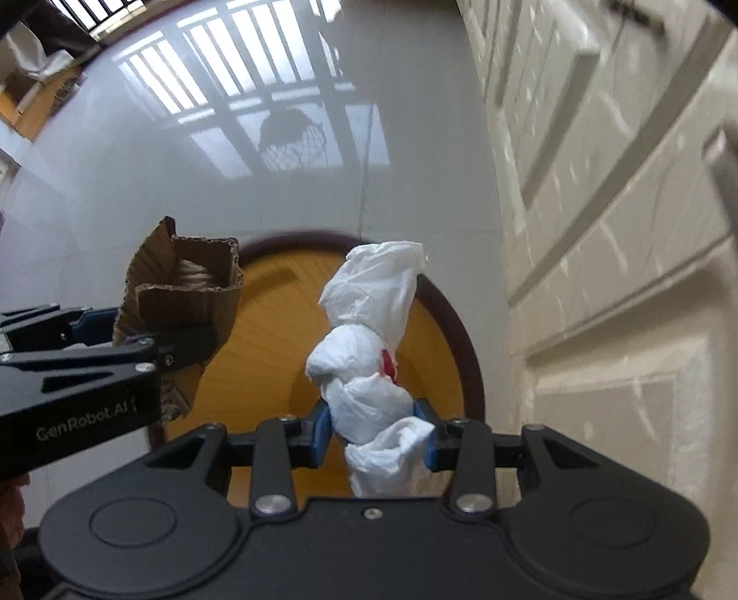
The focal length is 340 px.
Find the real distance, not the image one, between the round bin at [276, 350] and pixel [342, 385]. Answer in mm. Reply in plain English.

I'd say 286 mm.

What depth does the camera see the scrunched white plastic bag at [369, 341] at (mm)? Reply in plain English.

About 137 mm.

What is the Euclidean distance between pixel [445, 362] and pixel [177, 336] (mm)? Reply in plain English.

Around 169 mm, point to point.

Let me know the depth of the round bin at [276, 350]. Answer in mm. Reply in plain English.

It's 393 mm away.

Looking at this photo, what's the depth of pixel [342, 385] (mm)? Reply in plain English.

It's 127 mm away.

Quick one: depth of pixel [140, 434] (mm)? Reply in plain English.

I'd estimate 489 mm.

